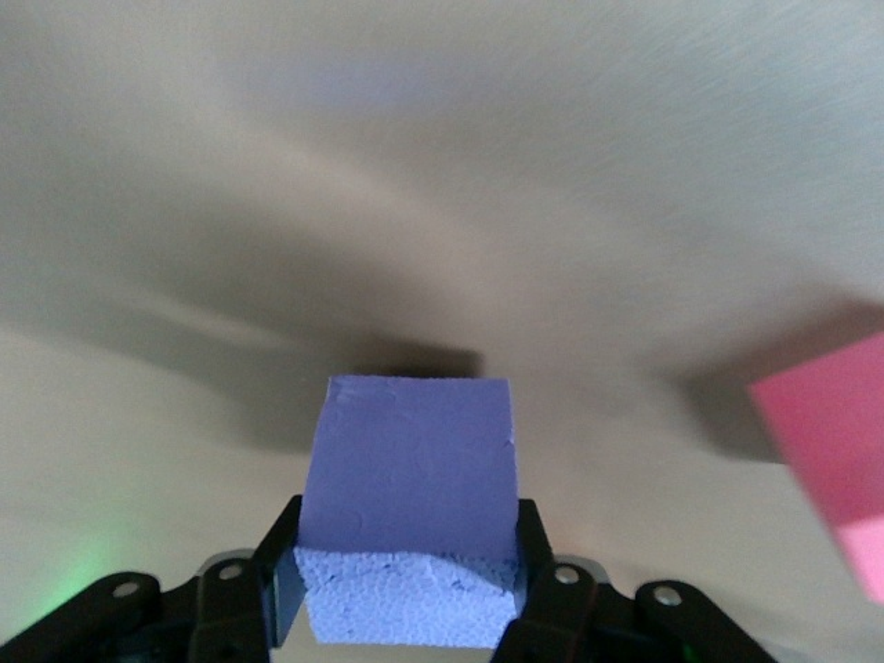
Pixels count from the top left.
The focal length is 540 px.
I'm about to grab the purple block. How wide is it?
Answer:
2.2 inches
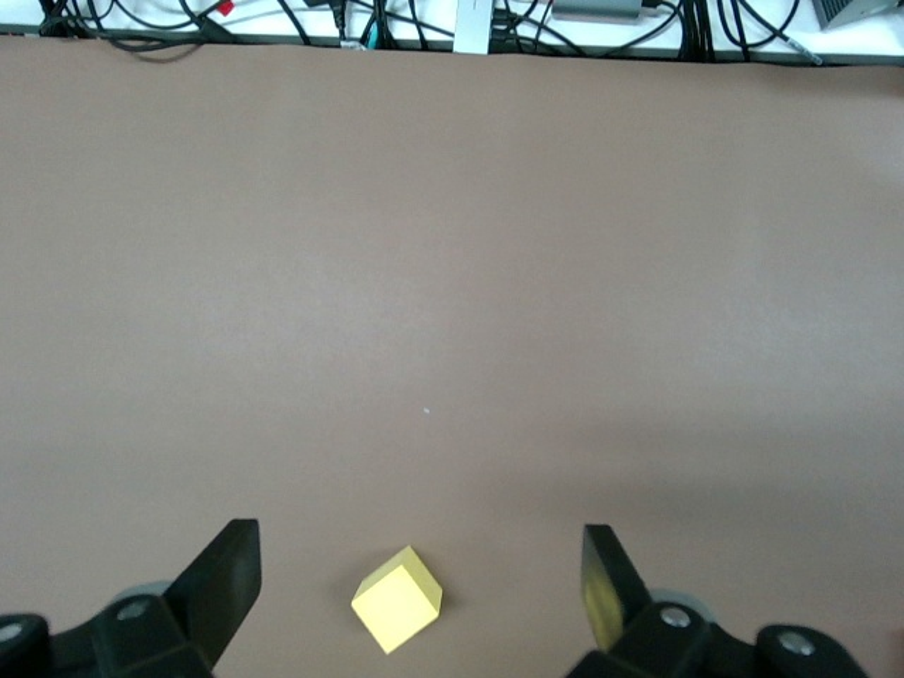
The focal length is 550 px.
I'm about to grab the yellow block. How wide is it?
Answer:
3.2 inches
